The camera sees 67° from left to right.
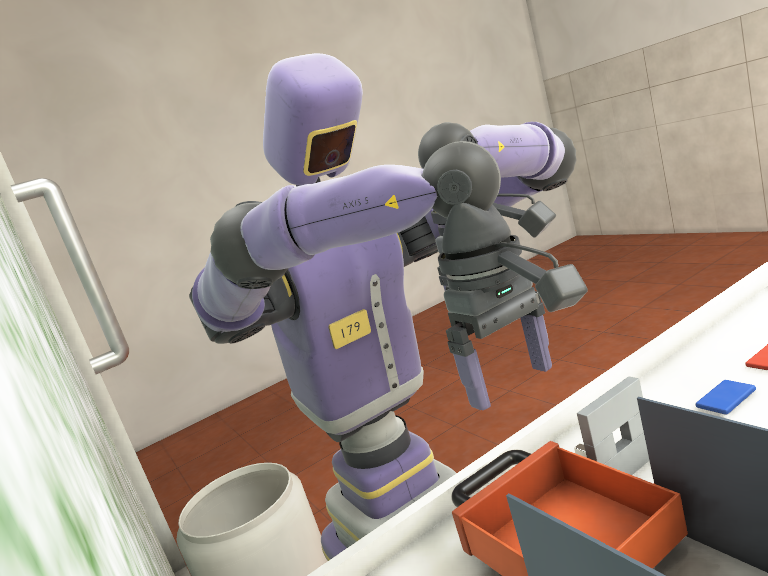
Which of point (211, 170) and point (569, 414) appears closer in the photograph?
point (569, 414)

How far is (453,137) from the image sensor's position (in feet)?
1.944

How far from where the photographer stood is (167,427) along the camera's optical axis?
3140 mm

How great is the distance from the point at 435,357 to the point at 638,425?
2.479 m

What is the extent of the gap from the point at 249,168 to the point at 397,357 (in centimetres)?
263.0

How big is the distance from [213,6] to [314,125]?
9.485 feet

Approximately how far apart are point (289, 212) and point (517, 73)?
421.9cm

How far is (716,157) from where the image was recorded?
3561mm

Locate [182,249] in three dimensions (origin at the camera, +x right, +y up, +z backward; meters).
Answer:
(-1.095, 0.209, -3.124)

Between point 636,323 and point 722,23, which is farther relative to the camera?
point 722,23

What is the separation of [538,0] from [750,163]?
1.881 m

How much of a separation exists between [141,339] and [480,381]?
9.538ft

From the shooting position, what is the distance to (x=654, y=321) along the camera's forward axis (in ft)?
8.989

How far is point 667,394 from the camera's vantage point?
2.526ft

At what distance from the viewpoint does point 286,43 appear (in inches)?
131.99

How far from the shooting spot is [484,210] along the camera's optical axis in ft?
1.530

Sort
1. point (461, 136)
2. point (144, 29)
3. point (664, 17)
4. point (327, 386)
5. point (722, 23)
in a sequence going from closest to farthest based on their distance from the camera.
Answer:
point (461, 136) → point (327, 386) → point (144, 29) → point (722, 23) → point (664, 17)

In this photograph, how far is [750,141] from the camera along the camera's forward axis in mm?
3368

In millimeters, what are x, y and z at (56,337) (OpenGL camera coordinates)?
(-539, -82, -947)

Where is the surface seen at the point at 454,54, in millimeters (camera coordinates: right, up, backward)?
(487, 1613, -3972)

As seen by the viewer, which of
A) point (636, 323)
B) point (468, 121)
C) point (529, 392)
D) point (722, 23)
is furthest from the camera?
point (468, 121)

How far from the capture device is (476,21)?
4.051m

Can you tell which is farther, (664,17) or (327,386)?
(664,17)
